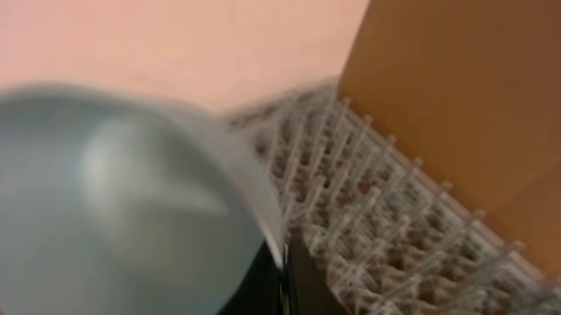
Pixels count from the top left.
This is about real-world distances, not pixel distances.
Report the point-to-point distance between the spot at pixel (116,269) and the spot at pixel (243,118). roughly 13.2 inches
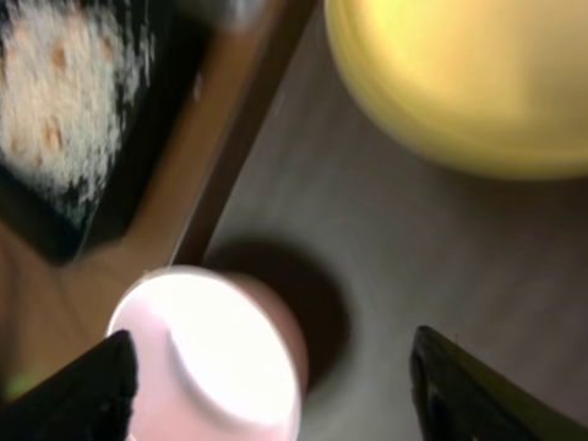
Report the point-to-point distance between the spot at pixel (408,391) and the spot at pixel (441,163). roughly 4.7 inches
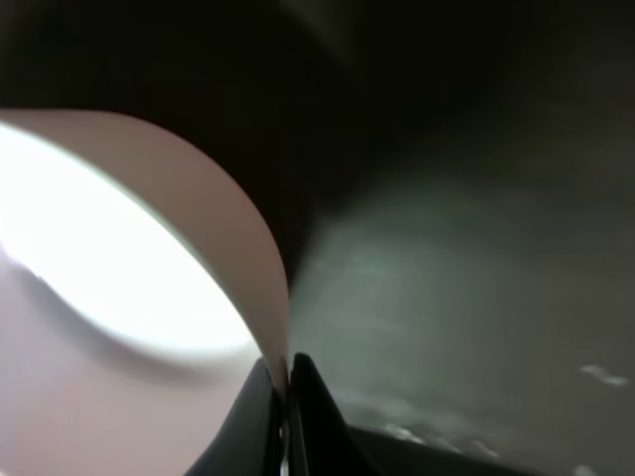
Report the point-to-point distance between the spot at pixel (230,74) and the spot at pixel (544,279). roughly 3.8 inches
